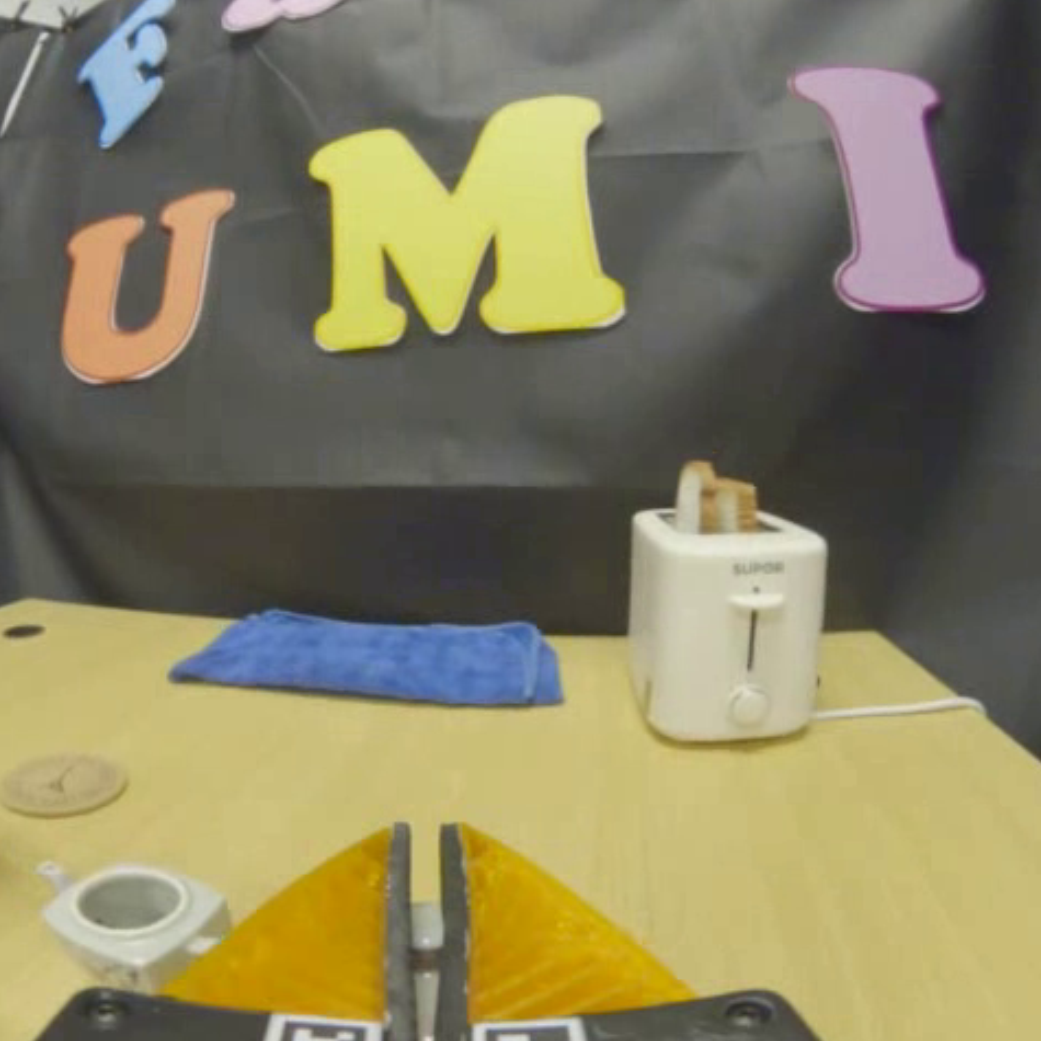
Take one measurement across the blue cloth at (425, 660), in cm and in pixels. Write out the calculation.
Actual span ≈ 35.4 cm
Edge pixels: (203, 650), (558, 666)
Span in pixels = √((558 - 203)² + (666 - 650)²) = 355 px
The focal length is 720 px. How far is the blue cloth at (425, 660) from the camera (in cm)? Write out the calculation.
Distance = focal length × actual span / span in pixels = 720 × 35.4 / 355 = 71.8 cm
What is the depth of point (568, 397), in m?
0.703
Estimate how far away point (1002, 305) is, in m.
0.492
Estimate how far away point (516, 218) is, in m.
0.685
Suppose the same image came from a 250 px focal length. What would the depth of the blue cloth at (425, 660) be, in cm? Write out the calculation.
Distance = focal length × actual span / span in pixels = 250 × 35.4 / 355 = 24.9 cm
